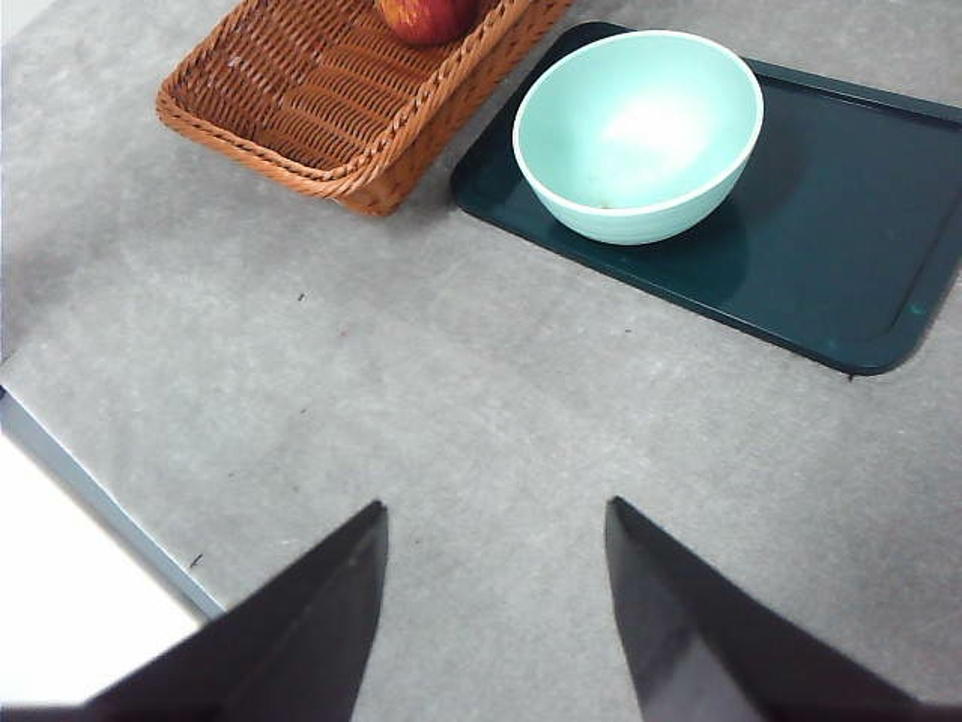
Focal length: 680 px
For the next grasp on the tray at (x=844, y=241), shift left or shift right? Right.
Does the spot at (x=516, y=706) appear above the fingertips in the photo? No.
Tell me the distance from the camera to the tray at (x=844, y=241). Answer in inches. Approx. 13.3 inches.
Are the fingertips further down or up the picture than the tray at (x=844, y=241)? Down.
